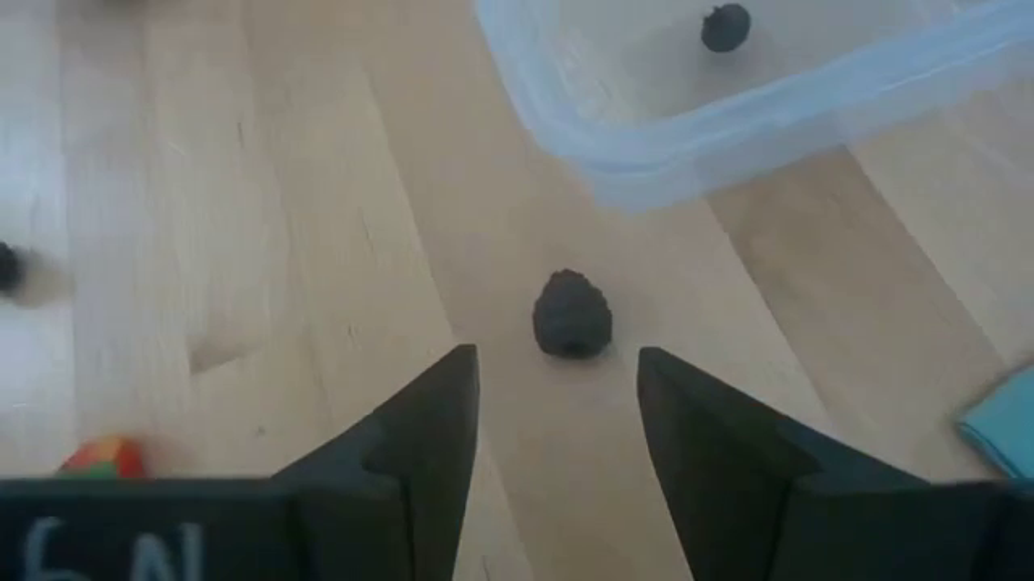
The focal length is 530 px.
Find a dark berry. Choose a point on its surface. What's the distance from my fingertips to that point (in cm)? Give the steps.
Where the fingertips would meet: pixel (565, 378), depth: about 10.9 cm
Dark berry: pixel (574, 315), depth: about 15.1 cm
Ahead = object depth - fingertip depth = 15.1 - 10.9 = 4.2 cm
Right of the fingertips: about 0.7 cm
Down from the fingertips: about -1.1 cm
Straight-line distance = sqrt(ahead^2 + right^2 + down^2) = sqrt(4.2^2 + 0.7^2 + (-1.1)^2) = 4.4 cm
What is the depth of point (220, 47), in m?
0.232
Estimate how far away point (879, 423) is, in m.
0.136
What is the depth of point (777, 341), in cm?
14.7
